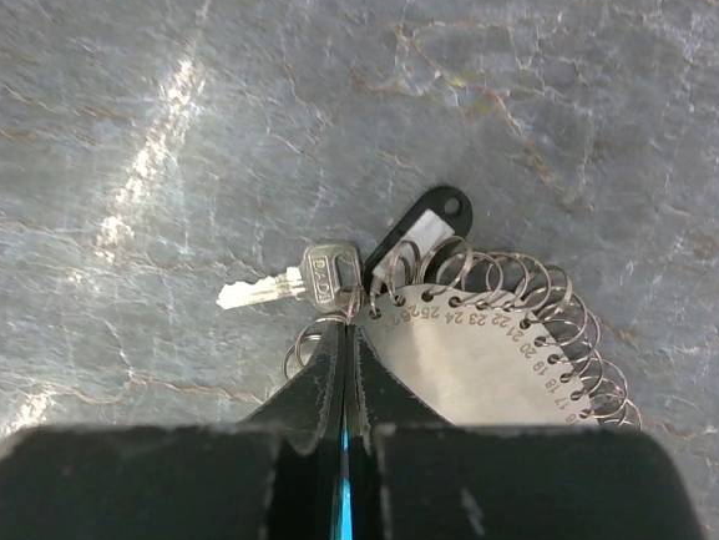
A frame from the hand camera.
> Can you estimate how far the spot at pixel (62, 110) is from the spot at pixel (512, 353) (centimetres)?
17.6 centimetres
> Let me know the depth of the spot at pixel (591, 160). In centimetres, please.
17.0 centimetres
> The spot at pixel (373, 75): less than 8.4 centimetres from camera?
no
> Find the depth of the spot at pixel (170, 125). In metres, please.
0.159 metres
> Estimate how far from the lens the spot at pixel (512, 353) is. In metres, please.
0.180 metres
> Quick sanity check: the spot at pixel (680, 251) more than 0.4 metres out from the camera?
no
